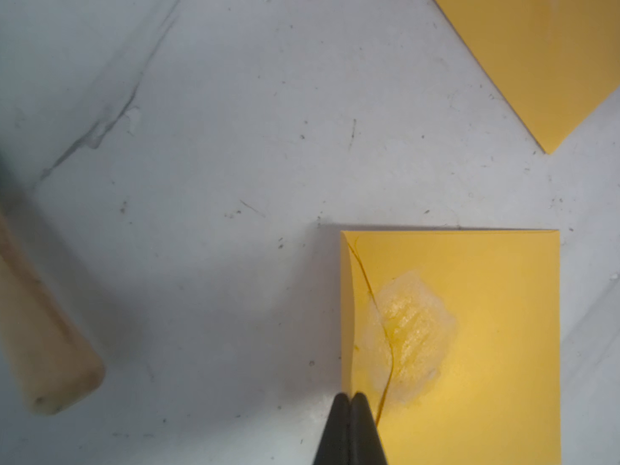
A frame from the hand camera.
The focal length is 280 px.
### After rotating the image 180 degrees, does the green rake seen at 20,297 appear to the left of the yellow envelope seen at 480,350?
No.

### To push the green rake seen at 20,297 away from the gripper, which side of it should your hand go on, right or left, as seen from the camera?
Right.

